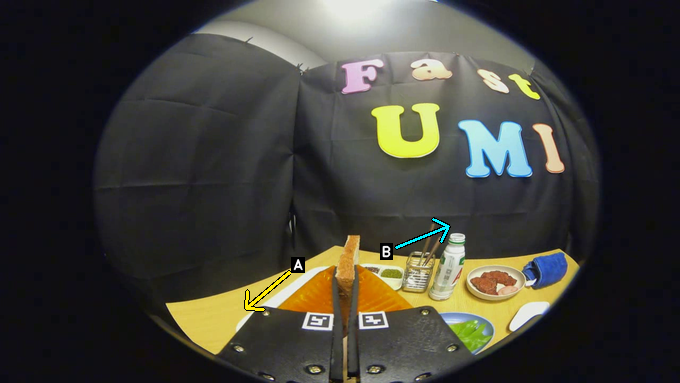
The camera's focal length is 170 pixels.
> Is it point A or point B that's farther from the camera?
point B
